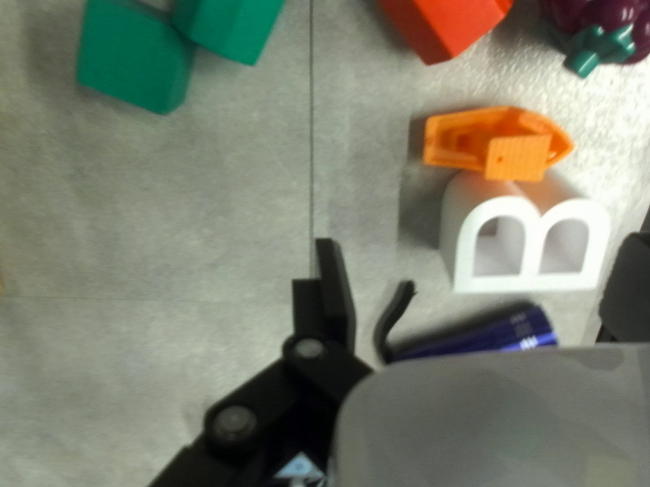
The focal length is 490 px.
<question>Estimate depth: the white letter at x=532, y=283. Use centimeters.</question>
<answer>approximately 23.5 cm</answer>
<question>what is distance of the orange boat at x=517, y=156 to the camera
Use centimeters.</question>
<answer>approximately 21.0 cm</answer>
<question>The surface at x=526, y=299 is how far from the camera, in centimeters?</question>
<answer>approximately 28.7 cm</answer>
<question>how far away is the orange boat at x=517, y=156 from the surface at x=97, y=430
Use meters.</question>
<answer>approximately 0.334 m</answer>
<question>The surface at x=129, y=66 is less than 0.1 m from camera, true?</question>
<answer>no</answer>
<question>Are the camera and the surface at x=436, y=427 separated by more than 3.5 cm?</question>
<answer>yes</answer>
